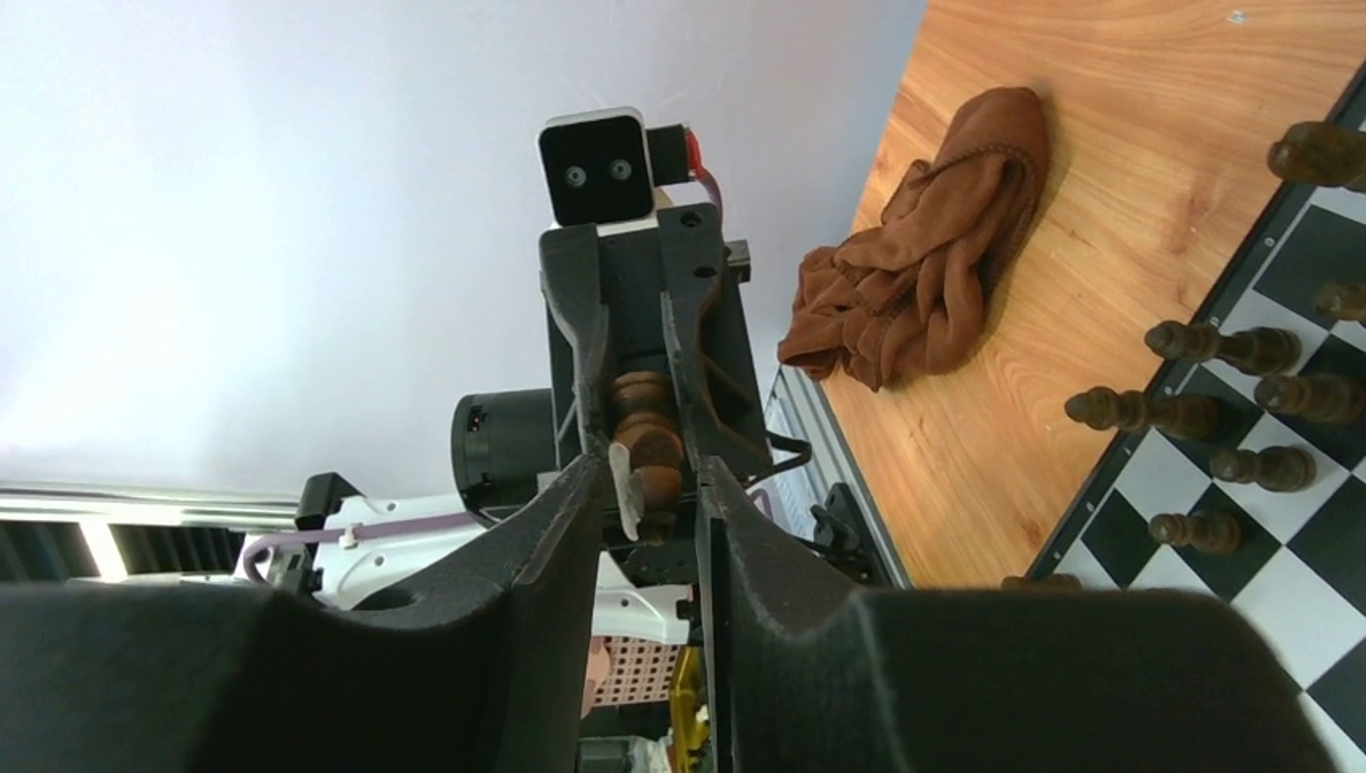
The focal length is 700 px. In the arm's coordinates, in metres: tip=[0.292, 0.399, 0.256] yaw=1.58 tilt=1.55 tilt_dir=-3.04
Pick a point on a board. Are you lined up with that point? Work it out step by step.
Board: at (1292, 578)
Spot straight below the gripper: (648, 473)
Error right in the picture ≈ -0.034 m, after correcting for the viewing angle (in raw pixels, the point is right of the landing spot)
Error up in the picture ≈ 0.006 m, after correcting for the viewing angle (in raw pixels, the point is below the landing spot)
Picture right, in the arm's axes = (cos(yaw), sin(yaw)) = (cos(1.58), sin(1.58)) = (-0.009, 1.000)
Picture up, in the arm's axes = (-sin(yaw), cos(yaw)) = (-1.000, -0.009)
Move = error right × picture right + error up × picture up = -0.034 × (-0.009, 1.000) + 0.006 × (-1.000, -0.009) = (-0.006, -0.034) m
Target = tip + move = (0.292, 0.399) + (-0.006, -0.034) = (0.286, 0.365) m
Distance to move = √((-0.006)² + (-0.034)²) = 0.035 m
Lined up (within 0.02 m)? 0.035 ≥ 0.02, so no
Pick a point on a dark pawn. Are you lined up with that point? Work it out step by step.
Dark pawn: at (1278, 467)
Spot straight below the gripper: (648, 473)
Error right in the picture ≈ -0.014 m, after correcting for the viewing angle (in raw pixels, the point is right of the landing spot)
Error up in the picture ≈ 0.035 m
Picture right, in the arm's axes = (cos(yaw), sin(yaw)) = (cos(1.58), sin(1.58)) = (-0.009, 1.000)
Picture up, in the arm's axes = (-sin(yaw), cos(yaw)) = (-1.000, -0.009)
Move = error right × picture right + error up × picture up = -0.014 × (-0.009, 1.000) + 0.035 × (-1.000, -0.009) = (-0.035, -0.014) m
Target = tip + move = (0.292, 0.399) + (-0.035, -0.014) = (0.257, 0.385) m
Distance to move = √((-0.035)² + (-0.014)²) = 0.038 m
Lined up (within 0.02 m)? 0.038 ≥ 0.02, so no
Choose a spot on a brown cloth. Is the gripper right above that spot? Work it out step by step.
Brown cloth: at (894, 289)
Spot straight below the gripper: (648, 473)
Error right in the picture ≈ -0.158 m, after correcting for the viewing angle (in raw pixels, the point is right of the landing spot)
Error up in the picture ≈ 0.236 m
Picture right, in the arm's axes = (cos(yaw), sin(yaw)) = (cos(1.58), sin(1.58)) = (-0.009, 1.000)
Picture up, in the arm's axes = (-sin(yaw), cos(yaw)) = (-1.000, -0.009)
Move = error right × picture right + error up × picture up = -0.158 × (-0.009, 1.000) + 0.236 × (-1.000, -0.009) = (-0.235, -0.160) m
Target = tip + move = (0.292, 0.399) + (-0.235, -0.160) = (0.057, 0.239) m
Distance to move = √((-0.235)² + (-0.160)²) = 0.284 m
Lined up (within 0.02 m)? 0.284 ≥ 0.02, so no
